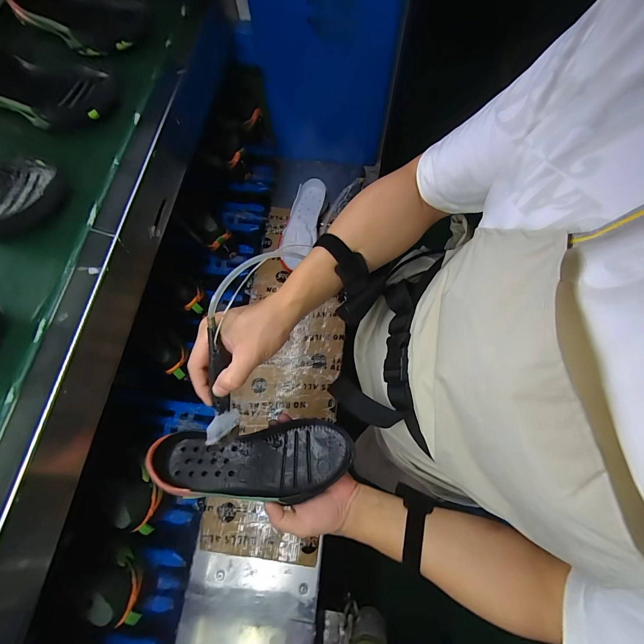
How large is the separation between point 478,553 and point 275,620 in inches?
16.14

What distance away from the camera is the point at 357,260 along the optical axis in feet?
1.19

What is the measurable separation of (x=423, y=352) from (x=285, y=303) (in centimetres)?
14.9

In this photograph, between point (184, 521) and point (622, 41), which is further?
point (184, 521)

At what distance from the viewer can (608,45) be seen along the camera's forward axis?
173 mm

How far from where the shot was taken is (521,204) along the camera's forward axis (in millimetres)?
216

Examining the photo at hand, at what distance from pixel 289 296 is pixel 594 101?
0.866ft

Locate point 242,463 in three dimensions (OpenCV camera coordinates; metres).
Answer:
(-0.108, 0.192, 0.435)

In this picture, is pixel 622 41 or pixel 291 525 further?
pixel 291 525

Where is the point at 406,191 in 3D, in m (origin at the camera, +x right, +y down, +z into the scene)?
(0.094, -0.145, 0.357)

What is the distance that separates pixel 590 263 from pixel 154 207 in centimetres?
80.6

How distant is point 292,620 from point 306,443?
35.1cm

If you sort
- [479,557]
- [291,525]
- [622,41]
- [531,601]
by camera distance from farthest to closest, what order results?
[291,525] → [479,557] → [531,601] → [622,41]

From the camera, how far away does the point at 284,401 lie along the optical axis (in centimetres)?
66.8

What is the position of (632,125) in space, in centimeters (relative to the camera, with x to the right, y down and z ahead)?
(15.9, -10.1, 16.4)

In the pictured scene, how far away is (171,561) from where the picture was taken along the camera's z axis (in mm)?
600

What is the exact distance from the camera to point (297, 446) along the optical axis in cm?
44.7

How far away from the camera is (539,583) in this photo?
0.997 ft

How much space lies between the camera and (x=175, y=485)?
407 mm

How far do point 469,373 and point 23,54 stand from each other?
811mm

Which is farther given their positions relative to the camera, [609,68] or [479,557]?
[479,557]

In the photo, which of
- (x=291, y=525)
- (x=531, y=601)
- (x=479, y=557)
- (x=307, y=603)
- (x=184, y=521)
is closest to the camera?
(x=531, y=601)

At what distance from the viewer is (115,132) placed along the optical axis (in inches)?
17.05
